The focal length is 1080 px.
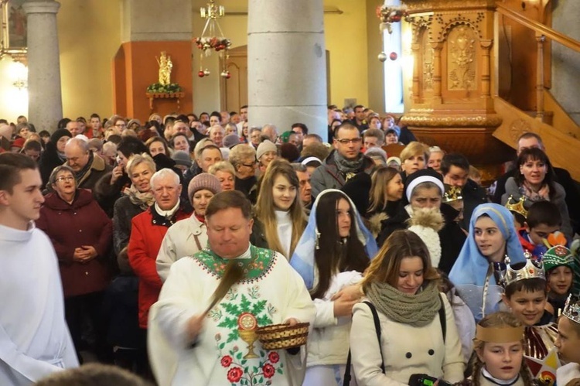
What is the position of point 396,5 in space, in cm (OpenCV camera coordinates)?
(162, -287, 1647)

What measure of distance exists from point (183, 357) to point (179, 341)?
124 millimetres

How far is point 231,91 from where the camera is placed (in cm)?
3134

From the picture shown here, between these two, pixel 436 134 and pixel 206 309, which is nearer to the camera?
pixel 206 309

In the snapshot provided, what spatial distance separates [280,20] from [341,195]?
7.69m

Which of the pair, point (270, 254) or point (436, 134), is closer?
point (270, 254)

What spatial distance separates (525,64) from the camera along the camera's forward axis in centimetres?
1066

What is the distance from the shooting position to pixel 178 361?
456cm

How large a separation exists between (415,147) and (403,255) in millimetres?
3668

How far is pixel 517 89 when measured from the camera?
10742mm

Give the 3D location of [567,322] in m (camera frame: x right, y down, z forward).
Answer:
(1.24, 0.58, 4.83)

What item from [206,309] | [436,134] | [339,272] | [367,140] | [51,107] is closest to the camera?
[206,309]

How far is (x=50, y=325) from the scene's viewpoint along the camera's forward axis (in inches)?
180

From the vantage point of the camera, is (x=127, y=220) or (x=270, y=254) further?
(x=127, y=220)

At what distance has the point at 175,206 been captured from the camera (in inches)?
293

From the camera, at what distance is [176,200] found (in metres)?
7.47

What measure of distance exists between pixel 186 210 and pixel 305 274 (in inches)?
79.0

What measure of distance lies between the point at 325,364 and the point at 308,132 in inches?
325

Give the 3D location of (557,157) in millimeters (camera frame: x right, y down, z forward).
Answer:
(2451, -325, 9867)

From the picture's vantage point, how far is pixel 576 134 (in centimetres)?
1047

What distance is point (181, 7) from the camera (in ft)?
91.4

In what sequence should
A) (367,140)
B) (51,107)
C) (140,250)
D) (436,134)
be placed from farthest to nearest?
(51,107) → (367,140) → (436,134) → (140,250)

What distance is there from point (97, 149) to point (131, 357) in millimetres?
5967
